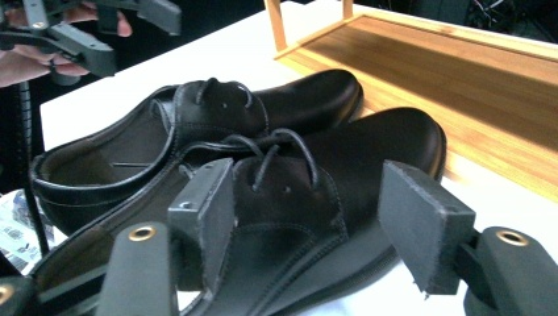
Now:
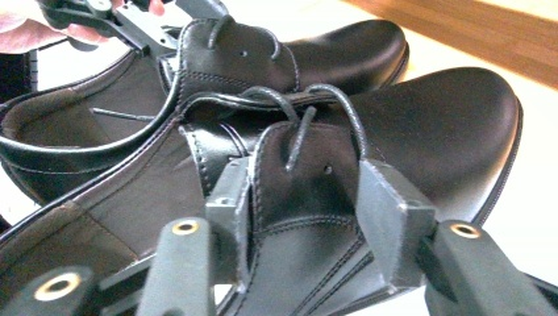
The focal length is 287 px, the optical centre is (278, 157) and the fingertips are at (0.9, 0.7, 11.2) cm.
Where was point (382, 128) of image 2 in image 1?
[331, 158]
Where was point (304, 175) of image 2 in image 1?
[267, 193]
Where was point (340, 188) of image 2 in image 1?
[297, 203]
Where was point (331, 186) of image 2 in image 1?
[289, 201]
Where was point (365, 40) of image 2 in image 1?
[324, 87]
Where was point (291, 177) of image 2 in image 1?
[257, 193]
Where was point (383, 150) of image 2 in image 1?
[332, 174]
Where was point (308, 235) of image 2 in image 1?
[270, 238]
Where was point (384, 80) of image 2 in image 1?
[342, 118]
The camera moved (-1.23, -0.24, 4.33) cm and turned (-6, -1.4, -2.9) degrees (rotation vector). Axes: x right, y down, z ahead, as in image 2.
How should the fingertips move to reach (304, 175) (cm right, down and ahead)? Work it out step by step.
In image 1: (267, 193)
Lens distortion: small
Without the rotation = (267, 193) rotated by (6, 1.4, 2.9) degrees = (273, 162)
Disparity in x = 273 − 304 = -31 px
Pixels from centre = 273 − 278 = -5 px
Depth = (focal length × move right − pixels from centre × move ahead) / disparity = (287 × (-1.23) − (-5) × 4.33) / (-31) = (-353.01 − (-21.65)) / (-31) = -331.36 / (-31) = 10.7 cm
Right of the camera = (x − centre x) × depth / focal length = (304 − 278) × 10.7 / 287 = 1.0 cm
Down from the camera = (y − centre y) × depth / focal length = (175 − 157) × 10.7 / 287 = 0.7 cm
From the fingertips = (right, down, depth) − fingertips = (1.0, 0.7, 10.7) − (0.9, 0.7, 11.2) = (0.1, 0.0, -0.5) cm
Between the fingers? yes
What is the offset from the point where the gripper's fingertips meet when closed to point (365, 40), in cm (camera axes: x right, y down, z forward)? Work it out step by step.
In image 1: (324, 87)
Lens distortion: small
Without the rotation = (324, 87) rotated by (6, 1.4, 2.9) degrees = (337, 57)
Disparity in x = 337 − 365 = -28 px
Pixels from centre = 337 − 278 = 59 px
Depth = (focal length × move right − pixels from centre × move ahead) / disparity = (287 × (-1.23) − 59 × 4.33) / (-28) = (-353.01 − 255.47) / (-28) = -608.48 / (-28) = 21.7 cm
Right of the camera ≈ 6.6 cm
Down from the camera ≈ -9.0 cm
From the fingertips = (right, down, depth) − fingertips = (6.6, -9.0, 21.7) − (0.9, 0.7, 11.2) = (5.7, -9.7, 10.5) cm
Between the fingers? no
